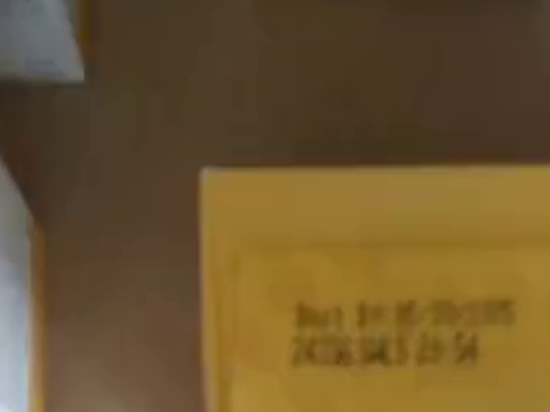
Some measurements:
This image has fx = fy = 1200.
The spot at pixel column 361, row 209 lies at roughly 175 millimeters from the camera.
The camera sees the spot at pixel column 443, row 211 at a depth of 176 millimeters.
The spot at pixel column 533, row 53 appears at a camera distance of 330 millimeters.
